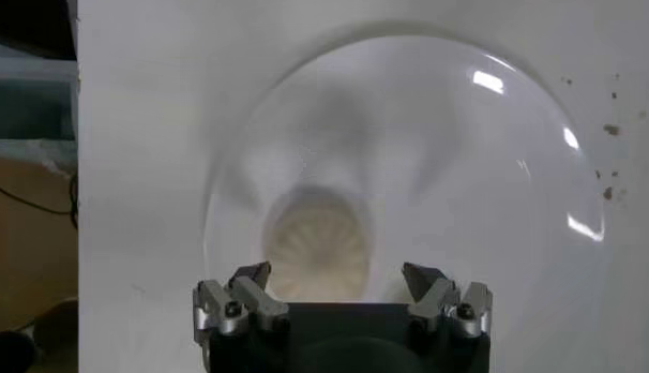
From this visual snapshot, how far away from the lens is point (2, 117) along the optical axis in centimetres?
70.3

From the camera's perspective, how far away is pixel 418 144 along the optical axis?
28.8 centimetres

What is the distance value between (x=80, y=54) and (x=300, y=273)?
238 mm

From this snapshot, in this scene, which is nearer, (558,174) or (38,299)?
(558,174)

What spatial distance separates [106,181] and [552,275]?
37.7 centimetres

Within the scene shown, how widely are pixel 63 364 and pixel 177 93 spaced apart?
100.4 cm

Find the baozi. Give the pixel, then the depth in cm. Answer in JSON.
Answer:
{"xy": [319, 245], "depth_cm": 27.6}

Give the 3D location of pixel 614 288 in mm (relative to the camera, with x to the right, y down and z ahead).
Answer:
(260, 92, 314)

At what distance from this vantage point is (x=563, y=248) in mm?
303

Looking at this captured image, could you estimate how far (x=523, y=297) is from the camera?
304 millimetres

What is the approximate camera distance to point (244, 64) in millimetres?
275

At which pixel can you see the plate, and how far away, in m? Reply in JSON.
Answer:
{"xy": [478, 170], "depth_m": 0.294}

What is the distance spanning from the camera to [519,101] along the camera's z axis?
0.286 metres

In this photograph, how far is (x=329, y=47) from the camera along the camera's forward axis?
28.1 cm

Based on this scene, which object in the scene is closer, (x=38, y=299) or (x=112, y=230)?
(x=112, y=230)

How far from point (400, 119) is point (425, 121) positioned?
0.022 meters

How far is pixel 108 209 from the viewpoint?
0.268 meters

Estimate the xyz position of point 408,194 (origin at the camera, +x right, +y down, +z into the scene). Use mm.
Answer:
(69, 7, 290)

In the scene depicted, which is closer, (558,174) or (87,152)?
(87,152)
